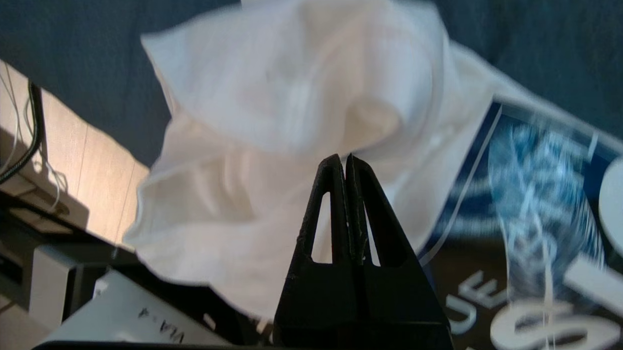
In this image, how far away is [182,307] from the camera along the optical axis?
15.41 inches

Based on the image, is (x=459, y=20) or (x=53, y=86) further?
(x=53, y=86)

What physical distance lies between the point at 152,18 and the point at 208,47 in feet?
0.176

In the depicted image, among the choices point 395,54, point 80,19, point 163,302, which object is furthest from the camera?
point 163,302

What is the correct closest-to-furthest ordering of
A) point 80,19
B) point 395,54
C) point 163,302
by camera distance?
point 395,54, point 80,19, point 163,302

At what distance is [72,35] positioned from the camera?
22.2 centimetres

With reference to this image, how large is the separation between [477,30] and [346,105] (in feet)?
0.242

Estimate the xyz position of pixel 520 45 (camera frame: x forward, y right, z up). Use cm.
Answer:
(14.7, 9.8, 6.1)

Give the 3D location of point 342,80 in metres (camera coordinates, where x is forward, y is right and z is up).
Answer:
(0.150, 0.014, 0.044)

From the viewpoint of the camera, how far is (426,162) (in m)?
0.144

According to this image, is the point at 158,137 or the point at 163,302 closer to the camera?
the point at 158,137

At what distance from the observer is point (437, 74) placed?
0.140 meters

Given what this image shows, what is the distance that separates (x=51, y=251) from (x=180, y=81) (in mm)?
355

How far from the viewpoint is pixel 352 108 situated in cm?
14.9

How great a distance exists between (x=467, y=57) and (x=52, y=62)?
28.4cm

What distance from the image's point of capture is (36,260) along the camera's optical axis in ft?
1.301

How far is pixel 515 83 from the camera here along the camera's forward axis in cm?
15.2

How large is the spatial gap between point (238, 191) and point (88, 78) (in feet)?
0.500

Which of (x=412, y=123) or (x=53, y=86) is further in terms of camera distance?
(x=53, y=86)

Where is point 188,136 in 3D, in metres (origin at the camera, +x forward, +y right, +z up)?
(0.190, -0.073, 0.023)

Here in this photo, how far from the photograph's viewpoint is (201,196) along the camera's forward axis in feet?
0.640

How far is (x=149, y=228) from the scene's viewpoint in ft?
0.667

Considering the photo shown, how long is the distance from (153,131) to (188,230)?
0.080 meters
